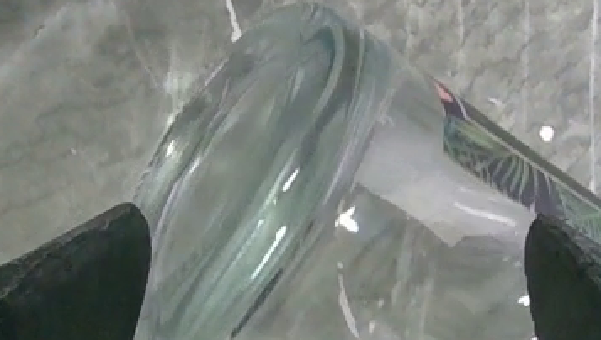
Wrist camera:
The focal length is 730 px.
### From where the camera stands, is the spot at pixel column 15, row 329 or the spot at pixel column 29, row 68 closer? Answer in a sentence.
Looking at the spot at pixel column 15, row 329 and the spot at pixel column 29, row 68, what sits nearer the lens is the spot at pixel column 15, row 329.

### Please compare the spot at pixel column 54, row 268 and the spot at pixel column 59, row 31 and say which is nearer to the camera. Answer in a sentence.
When the spot at pixel column 54, row 268 and the spot at pixel column 59, row 31 are compared by distance to the camera, the closer is the spot at pixel column 54, row 268.

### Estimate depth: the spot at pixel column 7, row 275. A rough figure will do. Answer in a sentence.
The camera depth at the spot at pixel column 7, row 275 is 11 cm.

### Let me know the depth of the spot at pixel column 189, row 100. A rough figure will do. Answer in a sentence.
Seen from the camera, the spot at pixel column 189, row 100 lies at a depth of 22 cm.

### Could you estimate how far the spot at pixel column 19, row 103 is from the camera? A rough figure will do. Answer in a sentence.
From the viewpoint of this photo, the spot at pixel column 19, row 103 is 20 cm away.

